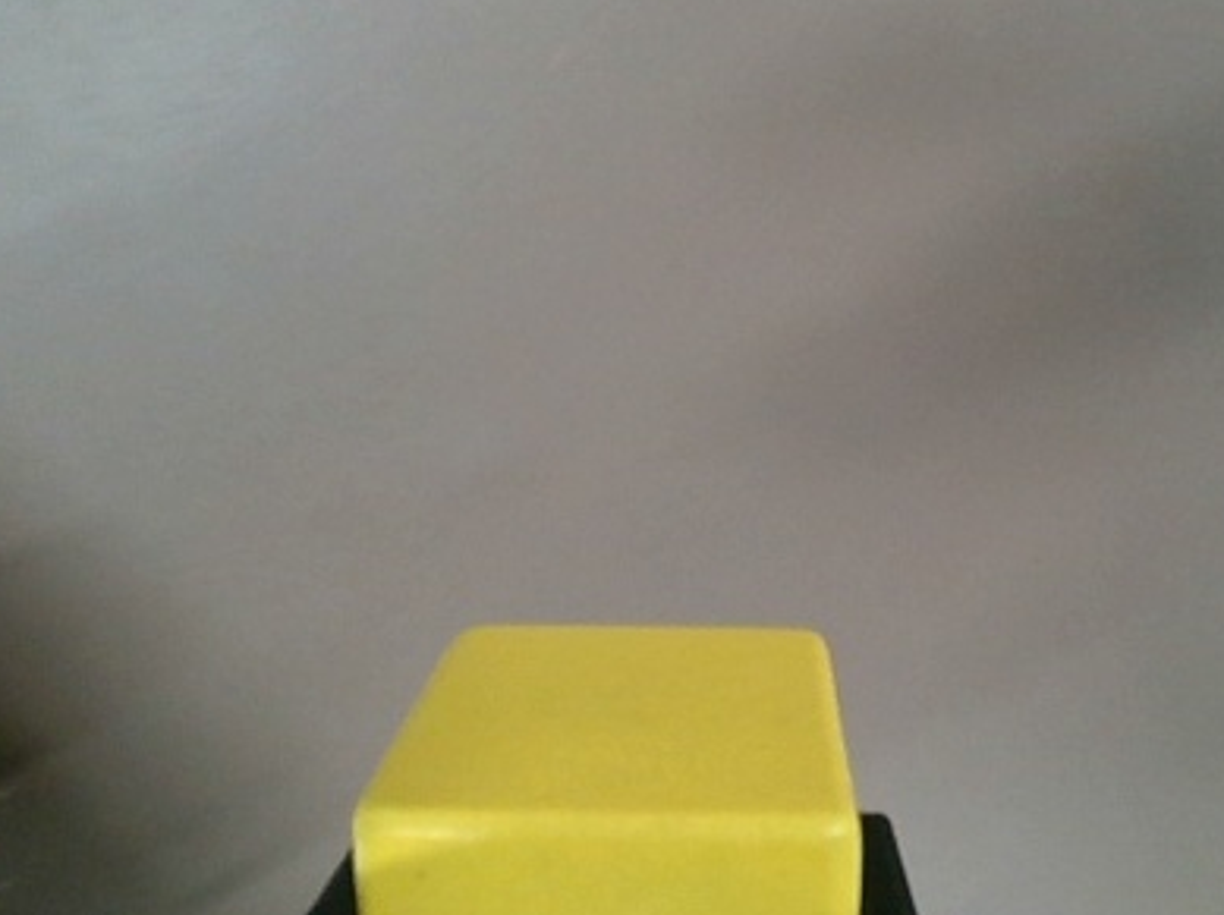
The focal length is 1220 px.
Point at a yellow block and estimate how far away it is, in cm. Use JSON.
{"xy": [608, 812], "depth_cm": 11.9}
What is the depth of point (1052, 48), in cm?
41.6
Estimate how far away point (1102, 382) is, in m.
0.463
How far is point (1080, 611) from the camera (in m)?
0.500
